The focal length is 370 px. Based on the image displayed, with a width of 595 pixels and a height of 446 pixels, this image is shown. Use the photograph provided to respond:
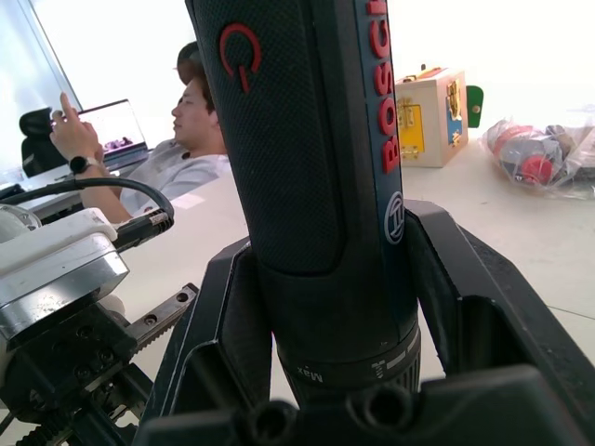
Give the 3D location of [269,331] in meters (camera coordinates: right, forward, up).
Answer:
(-0.007, 0.089, -0.027)

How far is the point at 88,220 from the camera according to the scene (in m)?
0.121

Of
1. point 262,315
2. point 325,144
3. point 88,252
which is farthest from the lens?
point 88,252

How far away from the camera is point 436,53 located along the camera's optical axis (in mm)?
746

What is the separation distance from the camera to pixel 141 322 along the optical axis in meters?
0.170

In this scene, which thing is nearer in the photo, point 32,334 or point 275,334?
point 275,334

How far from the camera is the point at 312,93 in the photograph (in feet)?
0.202

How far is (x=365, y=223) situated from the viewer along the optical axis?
0.232 feet

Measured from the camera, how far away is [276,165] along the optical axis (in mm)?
68

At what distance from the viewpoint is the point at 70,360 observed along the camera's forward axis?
142 millimetres

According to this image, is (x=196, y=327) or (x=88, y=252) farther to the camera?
(x=88, y=252)

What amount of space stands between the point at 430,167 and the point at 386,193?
528 mm

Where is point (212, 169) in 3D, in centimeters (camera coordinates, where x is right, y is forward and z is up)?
(-20.9, 88.2, 12.4)

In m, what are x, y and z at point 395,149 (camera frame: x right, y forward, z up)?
(0.019, 0.074, 0.014)

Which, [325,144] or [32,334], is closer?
[325,144]

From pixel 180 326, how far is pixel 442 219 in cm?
5.6

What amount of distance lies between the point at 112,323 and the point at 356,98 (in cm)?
14.4

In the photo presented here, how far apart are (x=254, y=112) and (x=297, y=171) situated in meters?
0.013

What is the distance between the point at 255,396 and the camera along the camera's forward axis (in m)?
0.071

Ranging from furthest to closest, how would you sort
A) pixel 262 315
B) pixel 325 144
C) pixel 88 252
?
pixel 88 252, pixel 262 315, pixel 325 144

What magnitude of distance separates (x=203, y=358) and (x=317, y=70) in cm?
5.2

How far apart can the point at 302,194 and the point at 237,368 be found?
0.034 metres

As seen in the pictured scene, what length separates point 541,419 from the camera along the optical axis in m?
0.049
